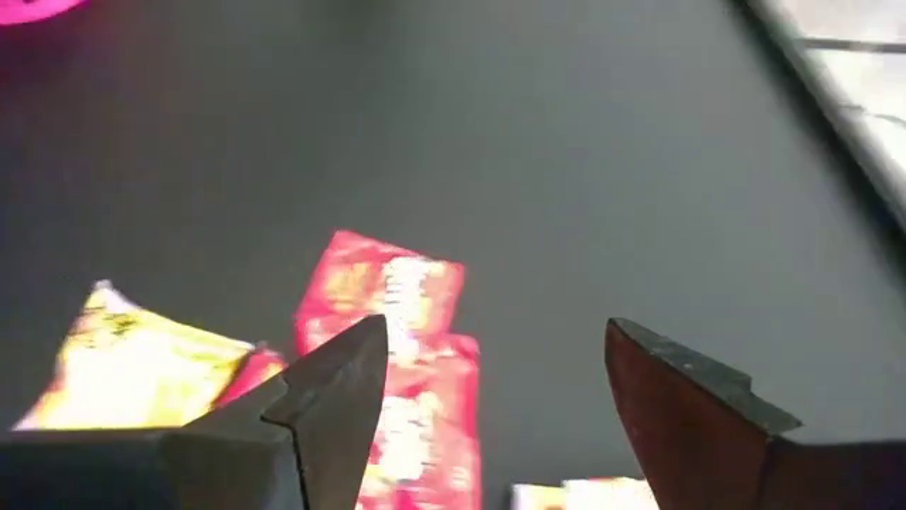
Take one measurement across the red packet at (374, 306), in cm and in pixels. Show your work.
True size ≈ 7.5 cm
Endpoints: (309, 287), (446, 328)
Apparent size = √((446 - 309)² + (328 - 287)²) = 143 px
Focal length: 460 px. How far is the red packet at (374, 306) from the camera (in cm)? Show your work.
Depth = focal length × true size / apparent size = 460 × 7.5 / 143 = 24.1 cm
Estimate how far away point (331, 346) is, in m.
0.088
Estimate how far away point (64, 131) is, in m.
0.264
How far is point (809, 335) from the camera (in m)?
0.286
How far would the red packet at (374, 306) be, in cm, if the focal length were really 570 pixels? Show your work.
Depth = focal length × true size / apparent size = 570 × 7.5 / 143 = 29.9 cm
